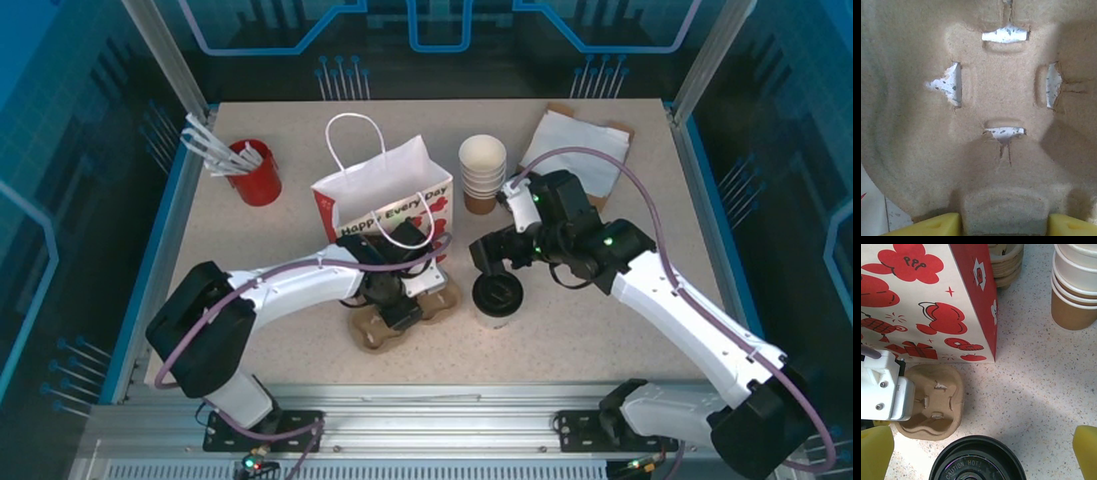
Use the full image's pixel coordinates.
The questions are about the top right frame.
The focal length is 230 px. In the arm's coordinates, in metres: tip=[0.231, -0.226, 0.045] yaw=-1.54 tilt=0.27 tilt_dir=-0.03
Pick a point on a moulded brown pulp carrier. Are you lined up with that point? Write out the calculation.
Moulded brown pulp carrier: pixel (1001, 88)
Spot straight below the gripper: (1003, 224)
Offset right in the picture: about -0.001 m
Offset up in the picture: about 0.055 m
Picture right, in the arm's axes = (cos(yaw), sin(yaw)) = (cos(-1.54), sin(-1.54)) = (0.031, -1.000)
Picture up, in the arm's axes = (-sin(yaw), cos(yaw)) = (1.000, 0.031)
Move = offset right * picture right + offset up * picture up = -0.001 * (0.031, -1.000) + 0.055 * (1.000, 0.031) = (0.055, 0.003) m
Target = tip + move = (0.231, -0.226) + (0.055, 0.003) = (0.286, -0.223) m
Distance to move = sqrt(0.055^2 + 0.003^2) = 0.055 m
Lined up (within 0.02 m)? 0.055 >= 0.02, so no
